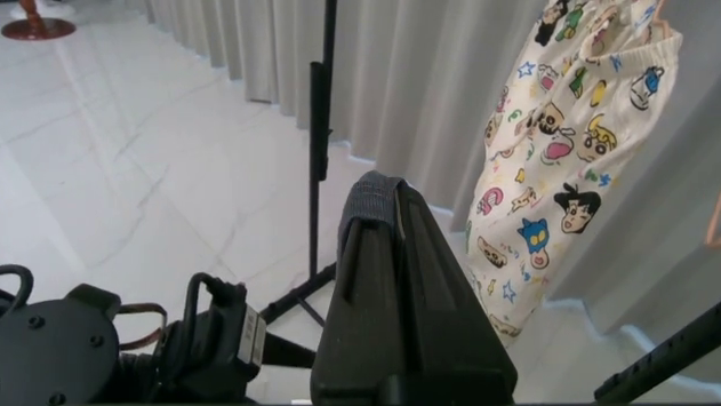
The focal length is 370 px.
**What is the distance between the camera and the surface at (281, 293)? Give it in m.**
Approximately 1.17 m.

**how far away is the surface at (327, 261) from the surface at (455, 87)
Give it in m.**
Approximately 0.73 m.

**Depth reading at the surface at (288, 254)? Give it in m.**
Approximately 1.28 m.

**I need to know which is nearer the camera, the surface at (523, 37) or the surface at (327, 261).**
The surface at (523, 37).

